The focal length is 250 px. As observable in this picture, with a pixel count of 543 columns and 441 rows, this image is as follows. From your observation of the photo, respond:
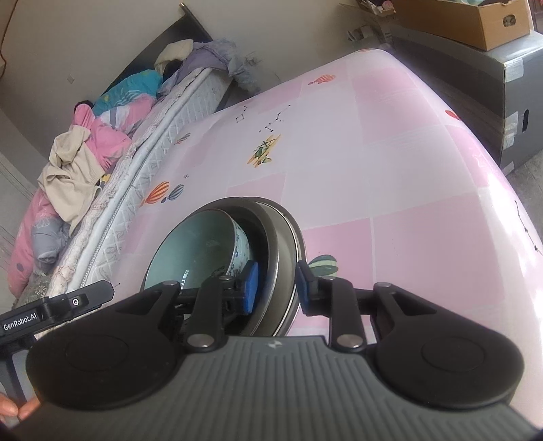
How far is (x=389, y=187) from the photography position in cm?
22.7

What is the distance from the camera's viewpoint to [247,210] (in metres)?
0.203

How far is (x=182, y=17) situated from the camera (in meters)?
1.365

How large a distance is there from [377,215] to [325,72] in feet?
1.253

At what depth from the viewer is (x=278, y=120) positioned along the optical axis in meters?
0.430

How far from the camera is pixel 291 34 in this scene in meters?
1.477

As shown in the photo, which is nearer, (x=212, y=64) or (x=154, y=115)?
(x=154, y=115)

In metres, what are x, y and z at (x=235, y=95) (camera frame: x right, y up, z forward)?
(-0.273, 0.783, 1.644)

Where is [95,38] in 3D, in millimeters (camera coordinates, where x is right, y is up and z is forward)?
(-1586, 1494, 1430)

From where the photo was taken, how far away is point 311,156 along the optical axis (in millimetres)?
318

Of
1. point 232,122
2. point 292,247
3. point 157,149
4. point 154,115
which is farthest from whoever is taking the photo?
point 154,115

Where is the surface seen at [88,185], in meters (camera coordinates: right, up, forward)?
(-0.763, 0.090, 0.836)

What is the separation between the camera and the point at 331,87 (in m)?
0.411

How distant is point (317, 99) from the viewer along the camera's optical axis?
1.336 ft

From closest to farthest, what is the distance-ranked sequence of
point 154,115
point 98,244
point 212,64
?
point 98,244, point 154,115, point 212,64

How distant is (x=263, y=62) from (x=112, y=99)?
115.0 cm

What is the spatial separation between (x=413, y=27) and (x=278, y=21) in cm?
118.0

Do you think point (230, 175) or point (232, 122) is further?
point (232, 122)

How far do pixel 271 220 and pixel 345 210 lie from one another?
85 millimetres

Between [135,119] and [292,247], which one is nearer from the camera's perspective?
[292,247]

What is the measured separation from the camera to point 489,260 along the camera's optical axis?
13.5 cm

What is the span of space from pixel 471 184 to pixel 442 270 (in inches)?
3.45

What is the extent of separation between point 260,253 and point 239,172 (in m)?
0.229
